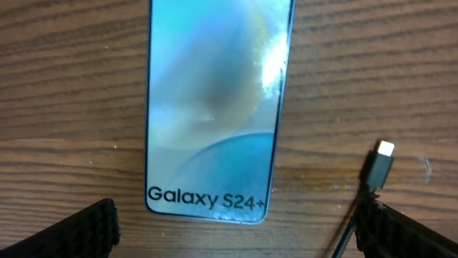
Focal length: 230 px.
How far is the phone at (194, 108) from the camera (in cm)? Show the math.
Physical size: about 7.3 cm
Edges: (147, 107), (281, 112)
Apparent size = sqrt((281 - 147)^2 + (112 - 107)^2) = 134 px
Distance from the camera = focal length * physical size / apparent size = 230 * 7.3 / 134 = 12.5 cm
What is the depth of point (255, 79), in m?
0.123
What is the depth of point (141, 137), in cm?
14.0
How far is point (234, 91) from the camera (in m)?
0.125
